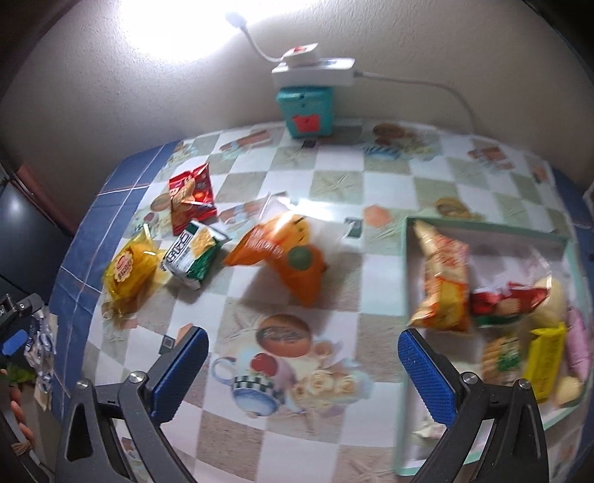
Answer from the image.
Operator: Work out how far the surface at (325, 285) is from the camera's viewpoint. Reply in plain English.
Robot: Roughly 21.9cm from the viewpoint.
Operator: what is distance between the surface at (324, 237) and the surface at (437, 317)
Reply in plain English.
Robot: It's about 11.8cm.
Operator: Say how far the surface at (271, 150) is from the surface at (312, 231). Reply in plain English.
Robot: roughly 21.2cm
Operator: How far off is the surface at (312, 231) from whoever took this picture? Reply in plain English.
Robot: Maybe 19.8cm.
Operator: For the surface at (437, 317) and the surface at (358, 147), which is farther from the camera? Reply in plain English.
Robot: It would be the surface at (358, 147).
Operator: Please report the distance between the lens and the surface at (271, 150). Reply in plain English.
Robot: Close to 33.4cm.
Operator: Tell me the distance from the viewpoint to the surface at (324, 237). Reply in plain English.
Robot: About 20.0cm from the camera.
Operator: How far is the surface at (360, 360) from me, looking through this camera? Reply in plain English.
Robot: 18.2cm or so.
